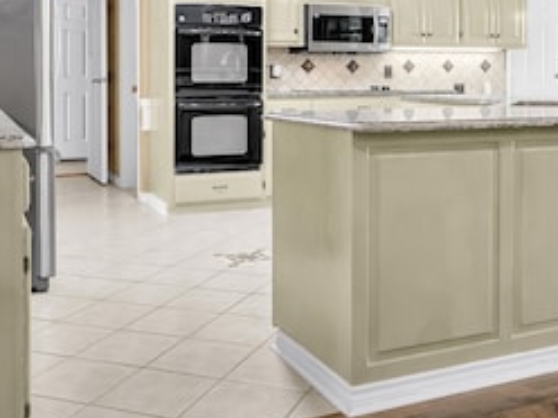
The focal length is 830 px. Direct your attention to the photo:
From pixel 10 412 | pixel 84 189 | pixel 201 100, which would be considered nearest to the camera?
pixel 10 412

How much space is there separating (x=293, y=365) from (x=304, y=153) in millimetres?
769

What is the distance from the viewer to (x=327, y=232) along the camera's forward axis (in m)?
2.74

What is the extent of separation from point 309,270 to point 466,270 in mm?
543

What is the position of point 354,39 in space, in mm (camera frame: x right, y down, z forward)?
(652, -1461, 7044)

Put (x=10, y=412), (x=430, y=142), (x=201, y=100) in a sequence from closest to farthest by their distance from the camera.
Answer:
(x=10, y=412) → (x=430, y=142) → (x=201, y=100)

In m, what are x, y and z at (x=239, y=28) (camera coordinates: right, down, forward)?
(-0.31, -1.44, 6.57)

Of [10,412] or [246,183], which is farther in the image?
[246,183]

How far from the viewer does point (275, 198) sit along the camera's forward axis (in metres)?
3.23

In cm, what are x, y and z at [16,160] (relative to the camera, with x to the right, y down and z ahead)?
(-64, -12, 212)

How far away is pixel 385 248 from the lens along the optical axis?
2.61 meters

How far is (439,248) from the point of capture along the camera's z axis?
268cm

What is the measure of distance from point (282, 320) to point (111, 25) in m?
6.17

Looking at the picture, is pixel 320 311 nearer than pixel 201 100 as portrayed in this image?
Yes

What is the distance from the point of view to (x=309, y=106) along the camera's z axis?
693 centimetres

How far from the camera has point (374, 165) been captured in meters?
2.55

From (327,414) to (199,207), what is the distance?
13.6 ft

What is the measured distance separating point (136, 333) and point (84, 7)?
626cm

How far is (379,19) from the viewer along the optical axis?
7.12 meters

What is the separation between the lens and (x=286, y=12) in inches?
272

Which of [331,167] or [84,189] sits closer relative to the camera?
[331,167]

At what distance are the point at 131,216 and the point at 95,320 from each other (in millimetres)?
2899

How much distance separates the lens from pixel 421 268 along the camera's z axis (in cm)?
267
